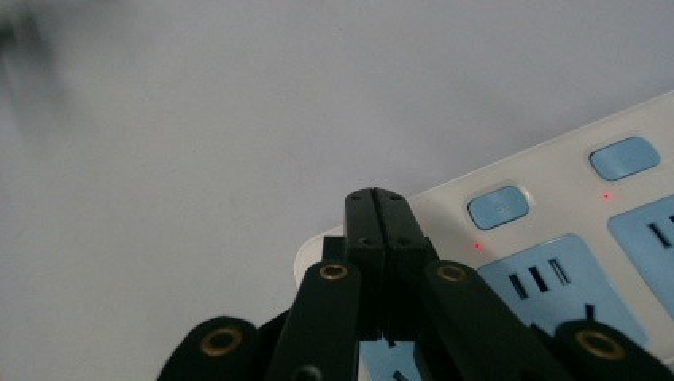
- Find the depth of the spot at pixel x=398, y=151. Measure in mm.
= 161
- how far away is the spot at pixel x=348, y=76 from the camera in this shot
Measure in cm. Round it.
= 19
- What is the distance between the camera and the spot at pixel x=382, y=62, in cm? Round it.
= 18
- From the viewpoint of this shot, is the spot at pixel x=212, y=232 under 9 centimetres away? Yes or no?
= no
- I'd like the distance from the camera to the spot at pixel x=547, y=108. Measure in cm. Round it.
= 15
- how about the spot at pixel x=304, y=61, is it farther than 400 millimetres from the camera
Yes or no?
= no
